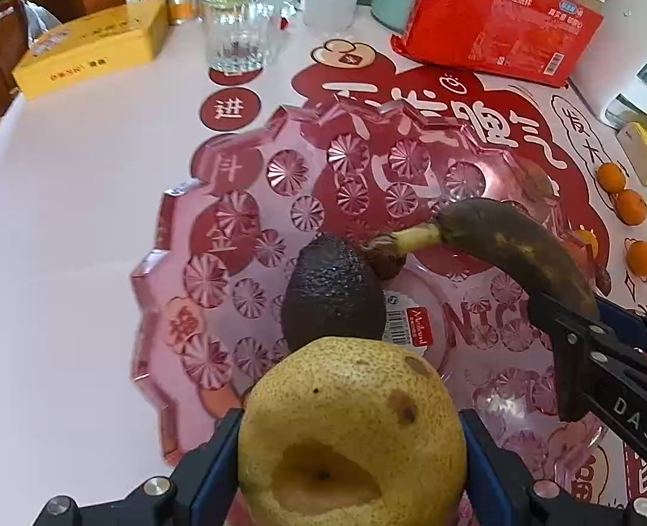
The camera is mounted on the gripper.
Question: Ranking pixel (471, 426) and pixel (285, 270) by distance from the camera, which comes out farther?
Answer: pixel (285, 270)

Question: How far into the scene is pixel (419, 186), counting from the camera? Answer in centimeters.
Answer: 24.6

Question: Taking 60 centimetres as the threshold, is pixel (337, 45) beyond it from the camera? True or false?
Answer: False.

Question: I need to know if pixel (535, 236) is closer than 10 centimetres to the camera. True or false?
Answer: False.

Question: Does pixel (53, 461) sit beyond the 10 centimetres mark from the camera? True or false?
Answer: True.

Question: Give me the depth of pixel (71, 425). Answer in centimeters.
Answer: 17.7

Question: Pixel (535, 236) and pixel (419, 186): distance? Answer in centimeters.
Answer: 9.8

